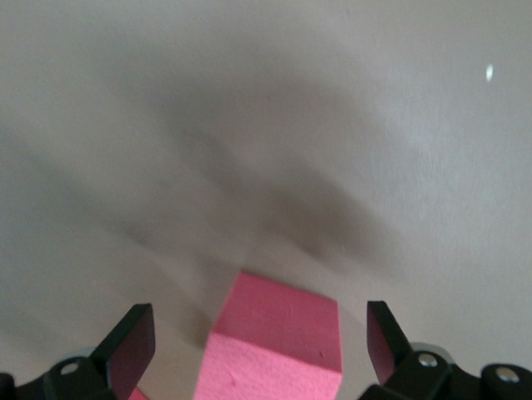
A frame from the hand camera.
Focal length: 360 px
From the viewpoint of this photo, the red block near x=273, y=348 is 6 inches away.
